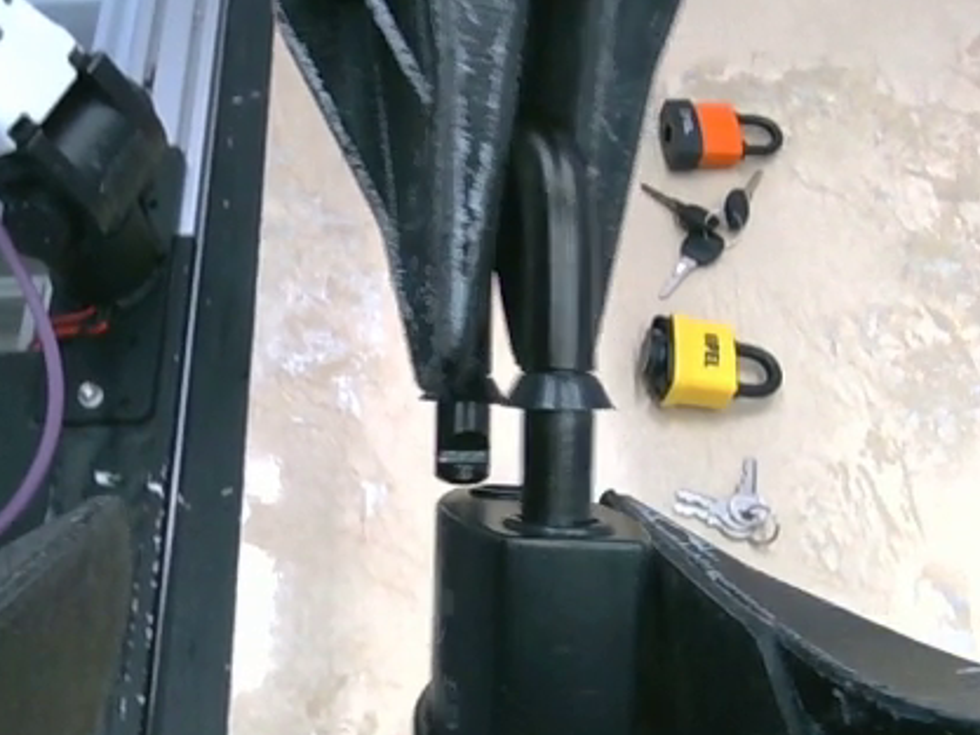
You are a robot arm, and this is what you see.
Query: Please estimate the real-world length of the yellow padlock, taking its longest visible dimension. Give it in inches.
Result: 3.0 in
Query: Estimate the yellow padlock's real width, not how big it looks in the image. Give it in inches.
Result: 1.8 in
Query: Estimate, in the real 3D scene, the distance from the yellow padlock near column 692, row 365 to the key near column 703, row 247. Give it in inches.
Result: 3.9 in
